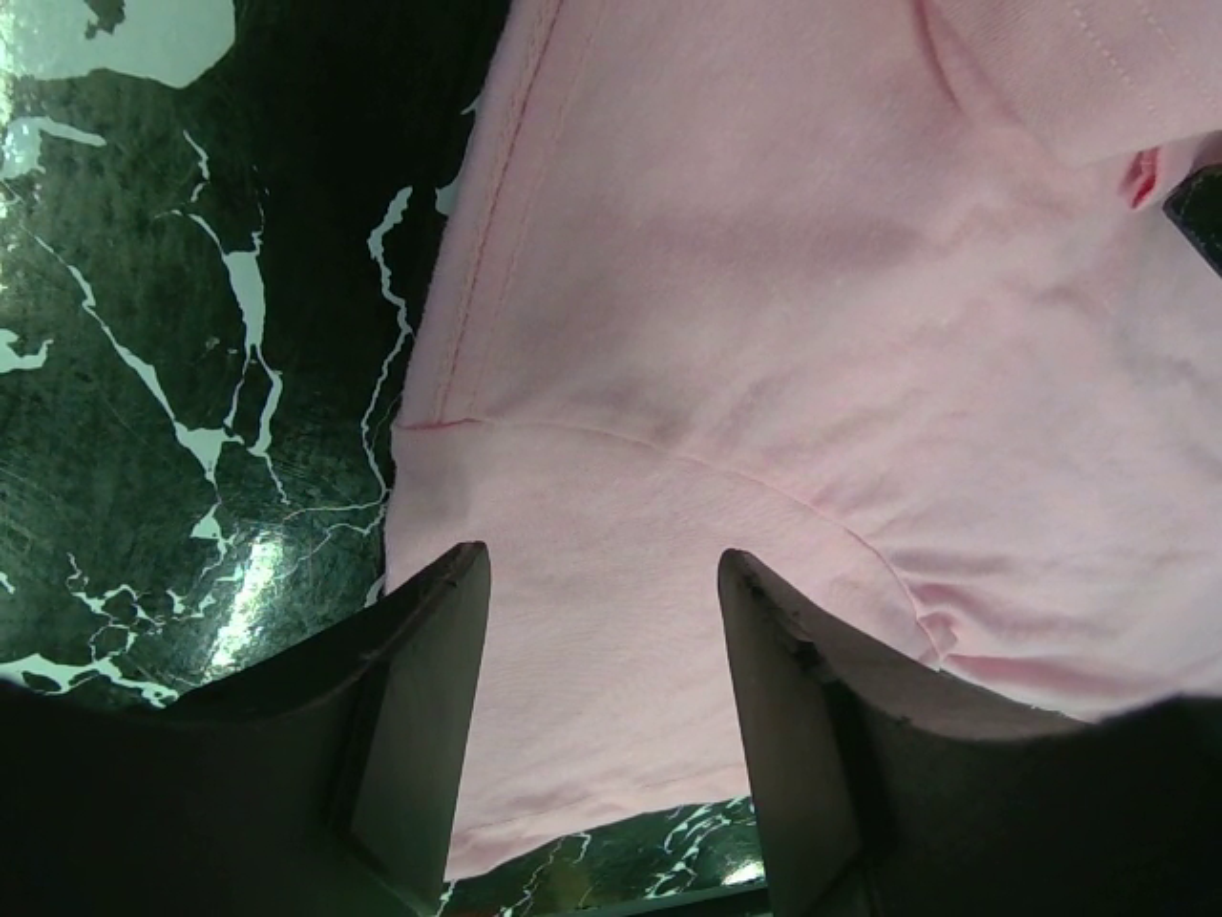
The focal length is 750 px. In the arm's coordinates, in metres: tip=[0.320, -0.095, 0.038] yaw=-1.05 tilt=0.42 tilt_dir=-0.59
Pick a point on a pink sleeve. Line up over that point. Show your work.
Pink sleeve: at (1110, 77)
Going straight down, the gripper lands at: (563, 482)
Error right in the picture ≈ 0.097 m
Error up in the picture ≈ 0.081 m
Picture right, in the arm's axes = (cos(yaw), sin(yaw)) = (cos(-1.05), sin(-1.05)) = (0.498, -0.867)
Picture up, in the arm's axes = (-sin(yaw), cos(yaw)) = (0.867, 0.498)
Move = error right * picture right + error up * picture up = 0.097 * (0.498, -0.867) + 0.081 * (0.867, 0.498) = (0.119, -0.044) m
New position = tip + move = (0.320, -0.095) + (0.119, -0.044) = (0.439, -0.139) m
Length of the move = sqrt(0.119^2 + (-0.044)^2) = 0.127 m
Lined up to begin with (within 0.02 m)? 0.127 >= 0.02, so no
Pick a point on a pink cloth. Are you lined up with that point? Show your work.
Pink cloth: at (821, 287)
Going straight down, the gripper lands at: (563, 482)
Error right in the picture ≈ 0.059 m
Error up in the picture ≈ 0.039 m
Picture right, in the arm's axes = (cos(yaw), sin(yaw)) = (cos(-1.05), sin(-1.05)) = (0.498, -0.867)
Picture up, in the arm's axes = (-sin(yaw), cos(yaw)) = (0.867, 0.498)
Move = error right * picture right + error up * picture up = 0.059 * (0.498, -0.867) + 0.039 * (0.867, 0.498) = (0.063, -0.032) m
New position = tip + move = (0.320, -0.095) + (0.063, -0.032) = (0.383, -0.127) m
Length of the move = sqrt(0.063^2 + (-0.032)^2) = 0.071 m
Lined up (within 0.02 m)? 0.071 >= 0.02, so no
